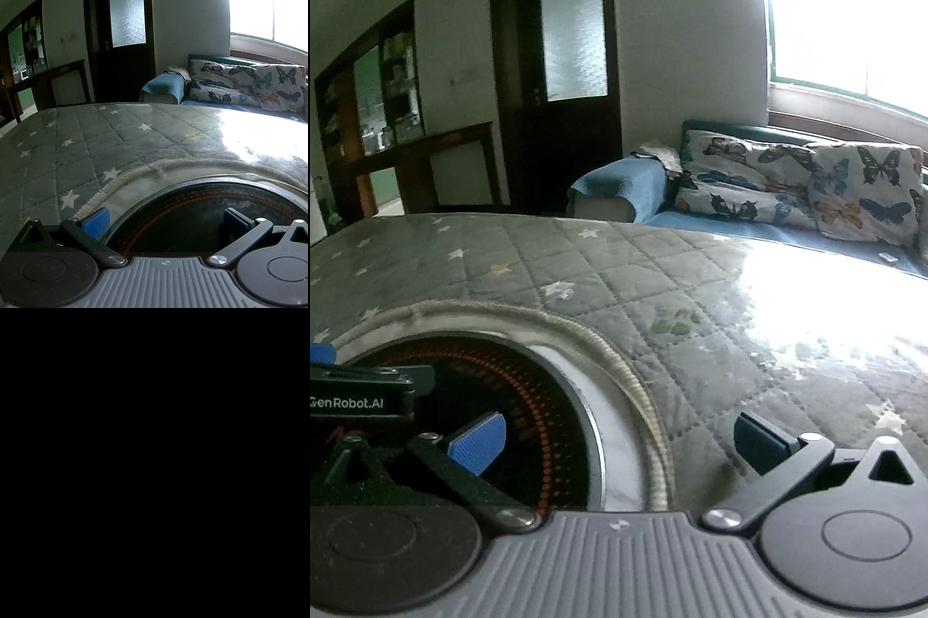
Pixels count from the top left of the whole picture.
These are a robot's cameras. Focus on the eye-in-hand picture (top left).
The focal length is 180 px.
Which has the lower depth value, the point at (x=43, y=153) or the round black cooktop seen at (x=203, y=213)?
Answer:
The round black cooktop seen at (x=203, y=213).
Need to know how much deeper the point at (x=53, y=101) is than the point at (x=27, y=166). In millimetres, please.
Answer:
2041 mm.
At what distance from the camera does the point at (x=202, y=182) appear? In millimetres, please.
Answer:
187 mm.
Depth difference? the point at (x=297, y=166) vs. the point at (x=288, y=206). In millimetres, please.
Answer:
42 mm.
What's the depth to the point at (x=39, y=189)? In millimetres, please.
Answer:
189 mm.
